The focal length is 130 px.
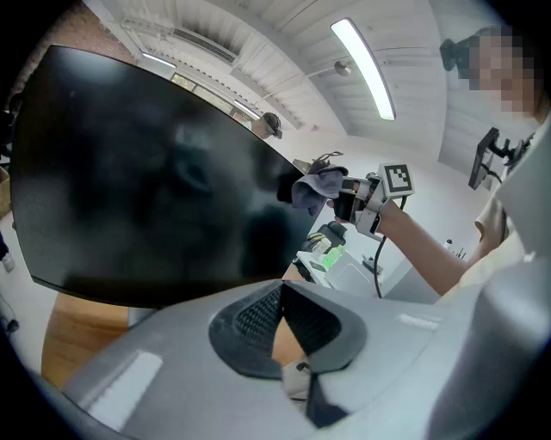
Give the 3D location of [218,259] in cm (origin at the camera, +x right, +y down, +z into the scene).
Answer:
(-10.1, 7.1, 20.5)

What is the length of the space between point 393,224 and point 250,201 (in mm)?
282

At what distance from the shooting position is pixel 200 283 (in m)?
0.20

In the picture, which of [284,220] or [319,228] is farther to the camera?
[319,228]

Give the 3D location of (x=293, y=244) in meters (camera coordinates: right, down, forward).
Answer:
(0.039, 0.067, 0.321)

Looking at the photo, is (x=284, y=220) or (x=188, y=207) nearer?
(x=188, y=207)

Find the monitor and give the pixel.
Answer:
[146, 172]

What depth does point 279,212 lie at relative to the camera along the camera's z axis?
24.5cm

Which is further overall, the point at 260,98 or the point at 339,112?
the point at 260,98

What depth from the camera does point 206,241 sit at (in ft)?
0.59

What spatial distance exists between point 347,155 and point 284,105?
2156 millimetres

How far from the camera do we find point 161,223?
132 millimetres

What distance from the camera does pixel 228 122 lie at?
0.13m

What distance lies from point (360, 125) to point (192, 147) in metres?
2.92

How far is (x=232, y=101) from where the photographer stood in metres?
3.35

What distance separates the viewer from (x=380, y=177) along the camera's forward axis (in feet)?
0.66

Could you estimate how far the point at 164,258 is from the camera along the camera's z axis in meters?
0.15

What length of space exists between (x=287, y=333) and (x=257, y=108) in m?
5.20
